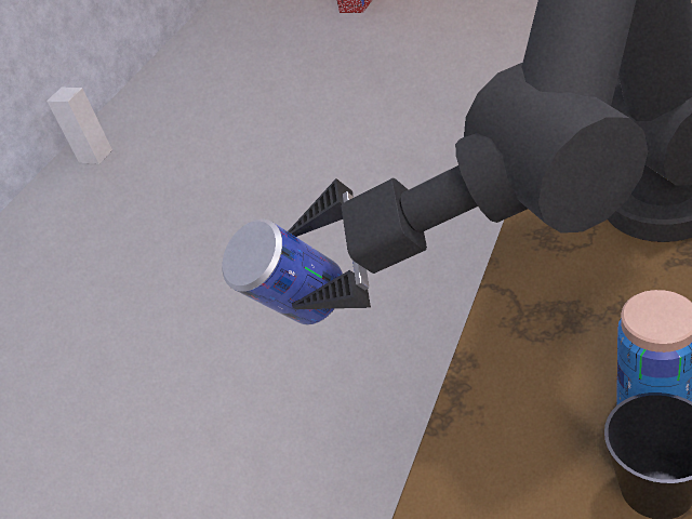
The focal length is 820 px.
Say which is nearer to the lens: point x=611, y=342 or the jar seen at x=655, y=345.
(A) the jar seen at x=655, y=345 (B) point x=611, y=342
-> (A)
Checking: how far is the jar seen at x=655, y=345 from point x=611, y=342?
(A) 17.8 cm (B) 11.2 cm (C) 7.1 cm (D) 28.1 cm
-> (A)
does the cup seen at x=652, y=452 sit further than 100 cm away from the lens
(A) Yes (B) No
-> (B)
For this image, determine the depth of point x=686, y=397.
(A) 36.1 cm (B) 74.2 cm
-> (B)
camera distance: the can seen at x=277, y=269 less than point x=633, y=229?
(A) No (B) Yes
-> (B)
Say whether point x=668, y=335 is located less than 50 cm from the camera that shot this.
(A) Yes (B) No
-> (B)
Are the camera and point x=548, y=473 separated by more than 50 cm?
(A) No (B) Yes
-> (B)
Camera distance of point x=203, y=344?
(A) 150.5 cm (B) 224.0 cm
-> (B)
